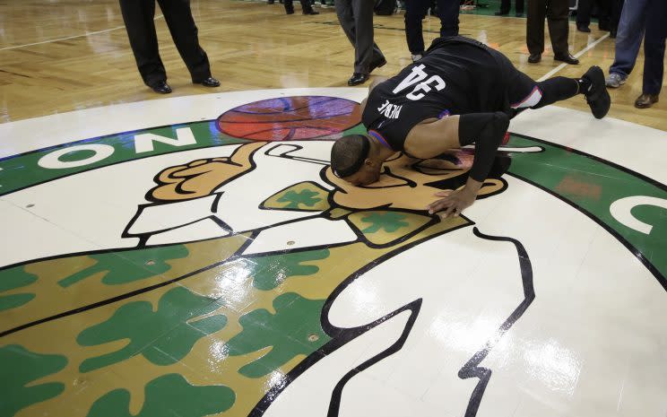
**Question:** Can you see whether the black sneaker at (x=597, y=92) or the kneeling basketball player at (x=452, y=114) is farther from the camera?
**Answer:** black sneaker

